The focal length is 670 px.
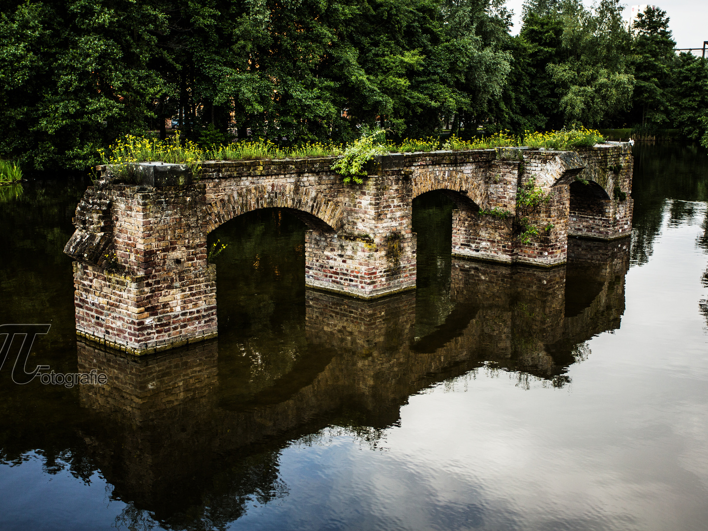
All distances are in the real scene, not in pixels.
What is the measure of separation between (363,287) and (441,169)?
319 cm

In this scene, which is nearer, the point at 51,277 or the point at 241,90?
the point at 51,277

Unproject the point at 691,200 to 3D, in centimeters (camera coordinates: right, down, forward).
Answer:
(1363, -261, 2667)

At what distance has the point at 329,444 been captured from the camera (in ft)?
24.2

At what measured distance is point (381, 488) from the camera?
21.5ft

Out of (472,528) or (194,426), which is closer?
(472,528)

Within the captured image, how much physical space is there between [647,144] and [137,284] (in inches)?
2158

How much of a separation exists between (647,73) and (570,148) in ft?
152

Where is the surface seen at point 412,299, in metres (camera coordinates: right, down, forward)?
(1.14, 0.66, 12.99)

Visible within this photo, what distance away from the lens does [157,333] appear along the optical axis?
379 inches

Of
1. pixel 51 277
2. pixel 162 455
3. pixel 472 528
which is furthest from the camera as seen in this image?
pixel 51 277

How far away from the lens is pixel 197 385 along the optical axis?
8.75 m

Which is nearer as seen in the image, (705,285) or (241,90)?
(705,285)

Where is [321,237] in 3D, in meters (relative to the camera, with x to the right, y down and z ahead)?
(-0.63, -0.55, 12.93)

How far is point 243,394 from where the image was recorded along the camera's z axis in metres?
8.55

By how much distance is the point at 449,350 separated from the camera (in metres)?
10.4

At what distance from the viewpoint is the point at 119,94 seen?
22.7 m

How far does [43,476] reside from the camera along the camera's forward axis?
6.63m

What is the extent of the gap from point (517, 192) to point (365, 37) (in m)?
18.3

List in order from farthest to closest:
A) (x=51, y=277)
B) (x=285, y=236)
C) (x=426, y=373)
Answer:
(x=285, y=236) → (x=51, y=277) → (x=426, y=373)

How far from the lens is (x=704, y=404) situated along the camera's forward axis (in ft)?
27.7

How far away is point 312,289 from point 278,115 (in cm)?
1332

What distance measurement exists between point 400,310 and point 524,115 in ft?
116
